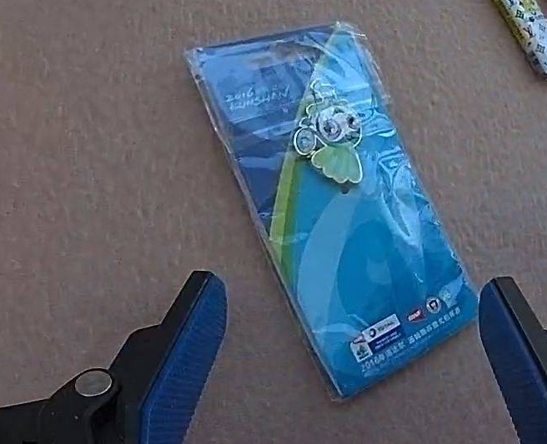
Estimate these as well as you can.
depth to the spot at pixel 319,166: 6 in
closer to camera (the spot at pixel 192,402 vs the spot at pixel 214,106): The spot at pixel 192,402
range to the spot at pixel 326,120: 6 in
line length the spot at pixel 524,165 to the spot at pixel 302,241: 4 in
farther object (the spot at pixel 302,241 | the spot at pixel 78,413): The spot at pixel 302,241
